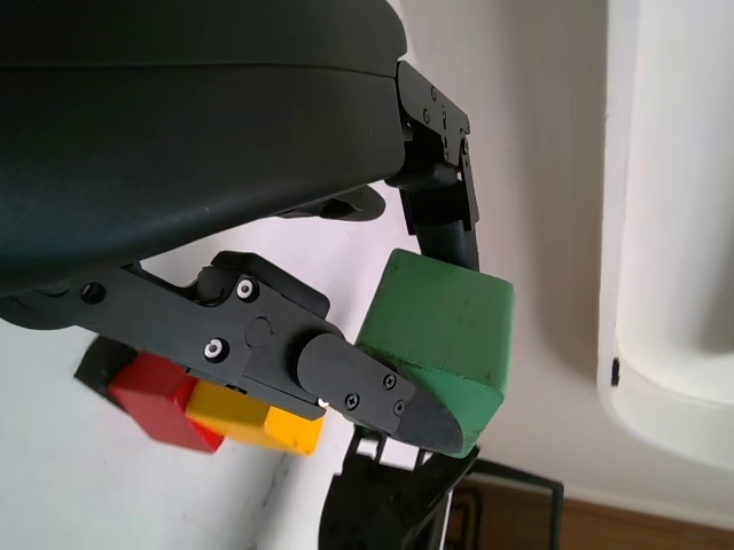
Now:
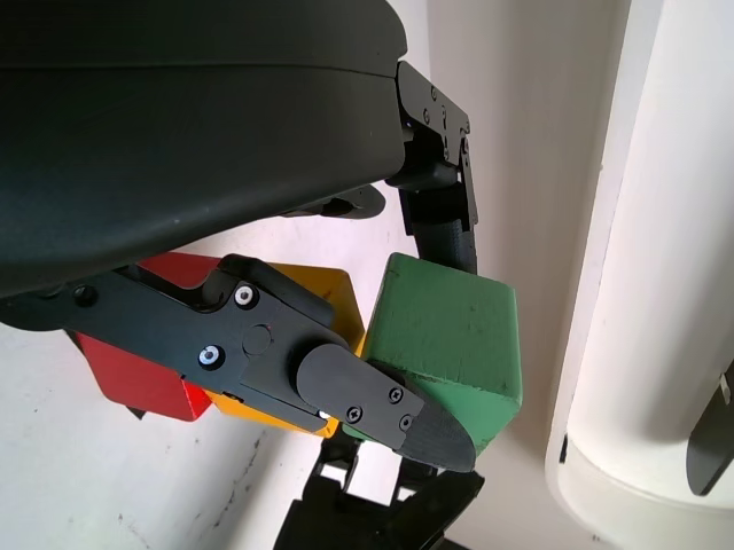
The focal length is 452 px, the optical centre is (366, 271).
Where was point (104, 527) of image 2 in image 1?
[171, 525]
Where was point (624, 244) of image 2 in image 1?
[639, 175]
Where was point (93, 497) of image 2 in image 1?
[156, 508]
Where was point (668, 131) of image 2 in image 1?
[664, 56]
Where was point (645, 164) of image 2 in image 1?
[645, 94]
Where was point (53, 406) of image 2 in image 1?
[109, 457]
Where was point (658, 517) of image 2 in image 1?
[728, 423]
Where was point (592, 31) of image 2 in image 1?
out of view
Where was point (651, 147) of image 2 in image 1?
[649, 75]
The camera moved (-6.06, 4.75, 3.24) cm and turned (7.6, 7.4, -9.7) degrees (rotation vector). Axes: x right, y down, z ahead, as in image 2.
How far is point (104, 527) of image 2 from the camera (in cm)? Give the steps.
Match in image 1: (171, 525)
Lens distortion: small
Corrected for the turn = (171, 525) rotated by (-7.6, -7.4, 9.7) degrees = (21, 586)
Disparity in x = 21 - 104 = -83 px
Pixels from centre = 21 - 366 = -345 px
Depth = (focal length * move right - pixels from centre * move ahead) / disparity = (452 * (-6.06) - (-345) * 3.24) / (-83) = (-2739.12 - (-1117.8)) / (-83) = -1621.32 / (-83) = 19.5 cm
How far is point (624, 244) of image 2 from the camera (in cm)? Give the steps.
Match in image 1: (639, 175)
Lens distortion: small
Corrected for the turn = (639, 175) rotated by (-7.6, -7.4, 9.7) degrees = (568, 279)
Disparity in x = 568 - 624 = -56 px
Pixels from centre = 568 - 366 = 202 px
Depth = (focal length * move right - pixels from centre * move ahead) / disparity = (452 * (-6.06) - 202 * 3.24) / (-56) = (-2739.12 - 654.48) / (-56) = -3393.6 / (-56) = 60.6 cm
